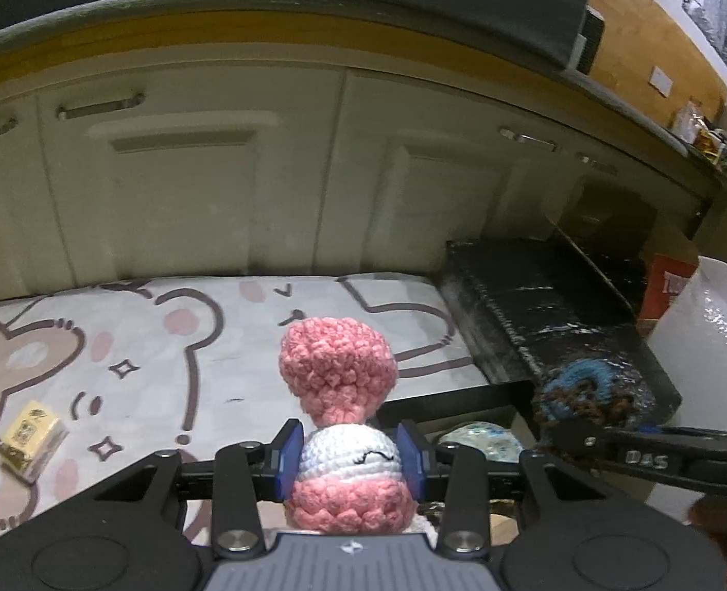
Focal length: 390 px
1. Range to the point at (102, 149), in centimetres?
About 34.0 centimetres
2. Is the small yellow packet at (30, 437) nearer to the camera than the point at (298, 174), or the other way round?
The small yellow packet at (30, 437)
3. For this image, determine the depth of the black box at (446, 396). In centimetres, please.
About 35.1 centimetres
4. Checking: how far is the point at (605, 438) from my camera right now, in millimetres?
About 155 millimetres
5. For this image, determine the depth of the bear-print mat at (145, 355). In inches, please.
About 15.1 inches
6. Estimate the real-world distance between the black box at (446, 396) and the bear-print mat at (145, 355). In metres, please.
About 0.329 metres
